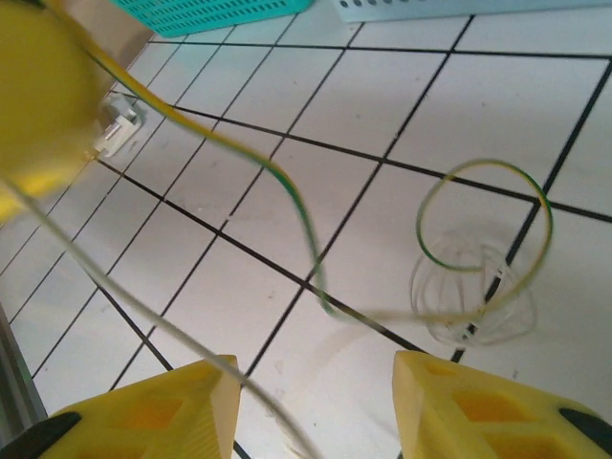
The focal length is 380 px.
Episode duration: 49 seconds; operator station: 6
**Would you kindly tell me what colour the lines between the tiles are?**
Black

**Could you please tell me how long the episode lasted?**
The episode lasted 49 seconds.

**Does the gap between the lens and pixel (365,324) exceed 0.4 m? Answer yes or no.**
No

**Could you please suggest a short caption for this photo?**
Gripper above a tiled surface with wires

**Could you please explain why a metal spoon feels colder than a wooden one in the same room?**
Metal conducts heat away from your hand faster than wood does.

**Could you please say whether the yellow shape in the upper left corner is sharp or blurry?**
It is blurry

